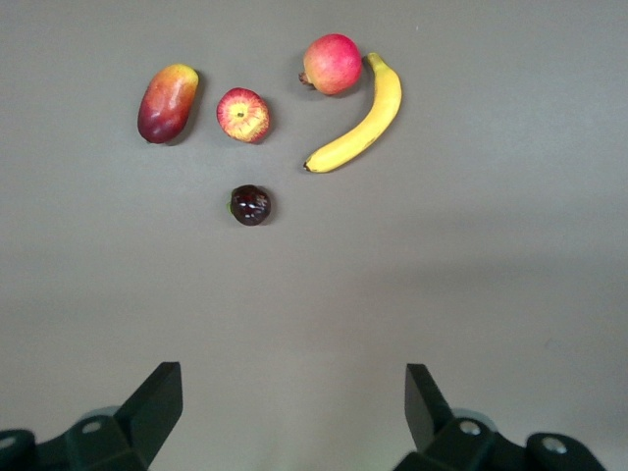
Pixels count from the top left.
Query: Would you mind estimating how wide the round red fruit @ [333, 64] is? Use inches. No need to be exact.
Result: 3 in.
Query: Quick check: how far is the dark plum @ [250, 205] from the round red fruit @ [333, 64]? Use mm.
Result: 221 mm.
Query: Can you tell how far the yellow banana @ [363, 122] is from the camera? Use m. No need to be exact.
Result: 0.54 m.
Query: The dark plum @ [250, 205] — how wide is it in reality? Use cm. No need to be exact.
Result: 6 cm.
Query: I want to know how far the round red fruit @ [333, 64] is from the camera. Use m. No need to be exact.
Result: 0.50 m.
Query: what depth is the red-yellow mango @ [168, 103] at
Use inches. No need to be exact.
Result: 21 in.
